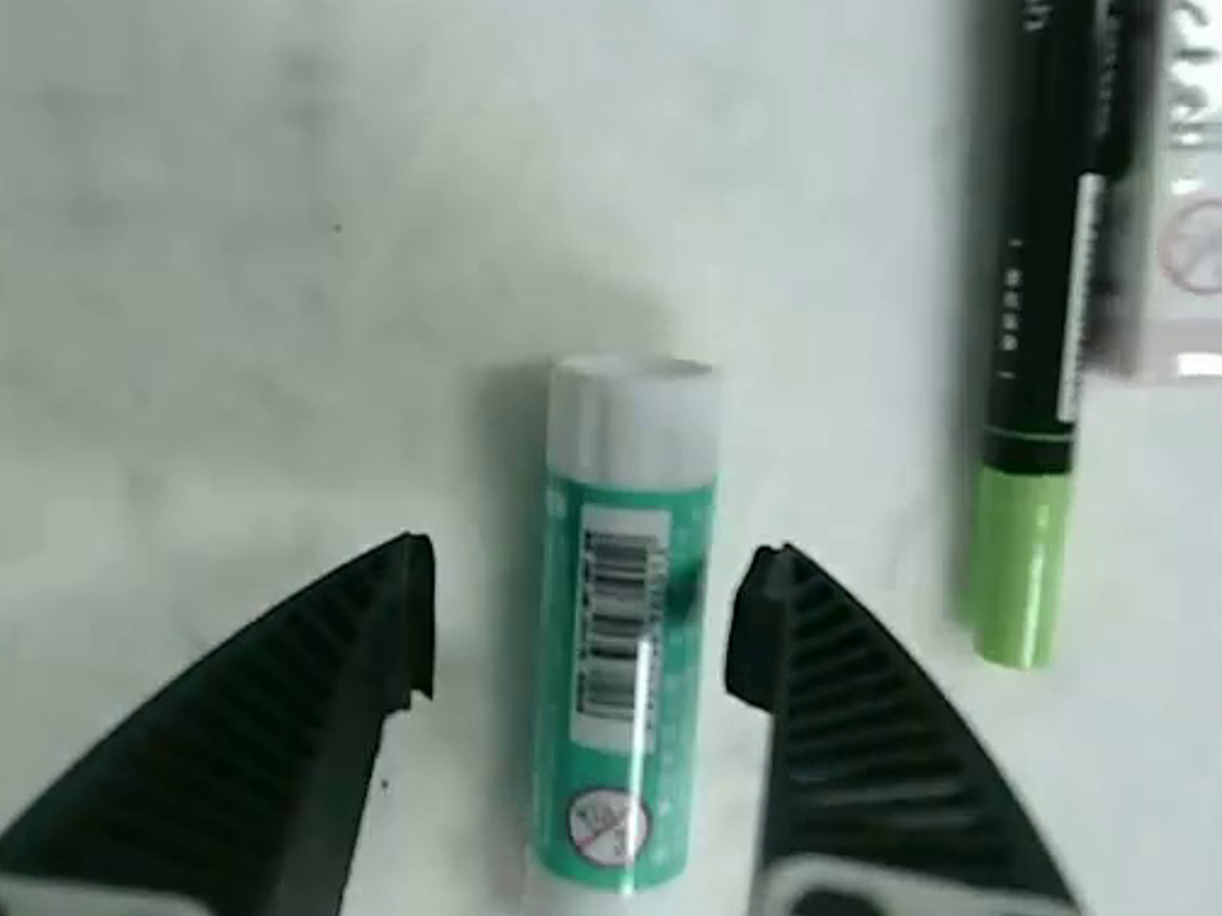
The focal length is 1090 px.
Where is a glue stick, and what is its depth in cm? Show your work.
Location: (632, 421)
Edges: (540, 681), (698, 689)
Apparent size = sqrt((698 - 540)^2 + (689 - 681)^2) = 158 px
Real size ≈ 1.9 cm
Depth = focal length * real size / apparent size = 1090 * 1.9 / 158 = 13.1 cm
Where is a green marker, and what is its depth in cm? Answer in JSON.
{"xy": [1053, 183], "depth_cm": 13.3}
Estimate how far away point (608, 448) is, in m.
0.125
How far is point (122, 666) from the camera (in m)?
0.143
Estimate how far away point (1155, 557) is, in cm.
14.9
